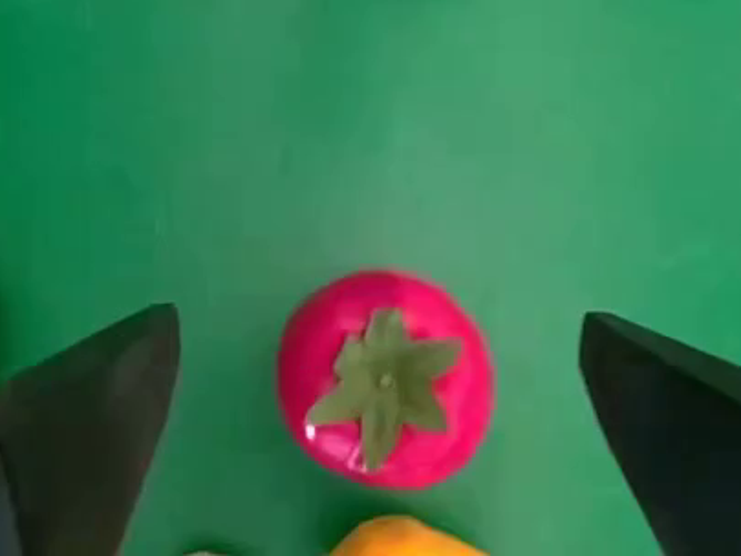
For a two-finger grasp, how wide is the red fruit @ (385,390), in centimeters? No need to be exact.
Approximately 6 cm.

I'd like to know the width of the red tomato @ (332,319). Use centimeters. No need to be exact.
Approximately 6 cm.

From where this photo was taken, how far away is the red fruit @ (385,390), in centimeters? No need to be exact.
Approximately 16 cm.

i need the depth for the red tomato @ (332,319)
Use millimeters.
Approximately 171 mm.

